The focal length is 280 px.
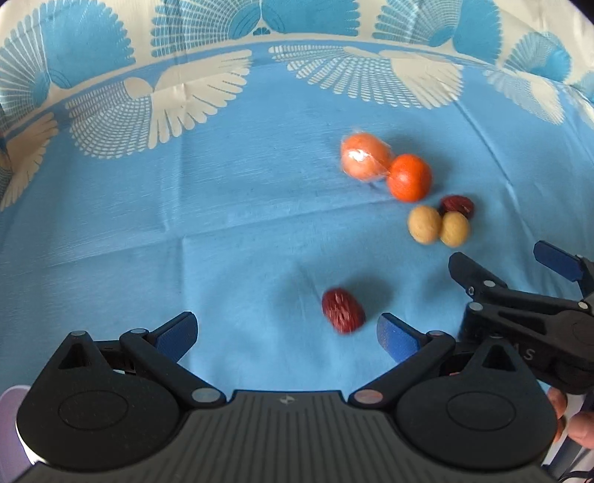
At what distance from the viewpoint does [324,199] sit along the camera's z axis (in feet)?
0.692

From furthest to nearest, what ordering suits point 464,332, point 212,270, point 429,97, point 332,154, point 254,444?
point 429,97
point 332,154
point 212,270
point 464,332
point 254,444

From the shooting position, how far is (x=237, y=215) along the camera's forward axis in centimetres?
20.9

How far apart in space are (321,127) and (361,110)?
5.1cm

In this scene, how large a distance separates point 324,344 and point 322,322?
1.5 cm

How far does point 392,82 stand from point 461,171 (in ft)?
0.474

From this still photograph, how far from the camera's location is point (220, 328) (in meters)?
0.176

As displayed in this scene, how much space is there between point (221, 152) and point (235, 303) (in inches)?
5.40

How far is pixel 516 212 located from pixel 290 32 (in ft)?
1.122

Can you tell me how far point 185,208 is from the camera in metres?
0.214

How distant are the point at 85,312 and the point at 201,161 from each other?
16.9 centimetres

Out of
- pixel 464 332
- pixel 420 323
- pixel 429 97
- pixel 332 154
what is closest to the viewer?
pixel 464 332

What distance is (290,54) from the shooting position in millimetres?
290

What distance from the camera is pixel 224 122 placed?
0.251 metres

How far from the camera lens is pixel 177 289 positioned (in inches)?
7.40

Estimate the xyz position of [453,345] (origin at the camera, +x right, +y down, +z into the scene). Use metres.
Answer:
(0.058, 0.034, 0.081)

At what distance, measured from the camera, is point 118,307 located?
0.183m

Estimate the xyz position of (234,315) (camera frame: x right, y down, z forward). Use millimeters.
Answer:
(-37, 45, 179)

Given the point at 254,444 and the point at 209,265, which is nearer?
the point at 254,444

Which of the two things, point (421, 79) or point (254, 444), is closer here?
point (254, 444)

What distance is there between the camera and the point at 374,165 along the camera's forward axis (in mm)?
191

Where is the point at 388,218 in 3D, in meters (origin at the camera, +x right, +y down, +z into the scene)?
(0.076, -0.023, 0.202)

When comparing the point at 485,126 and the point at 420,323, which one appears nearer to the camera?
the point at 420,323
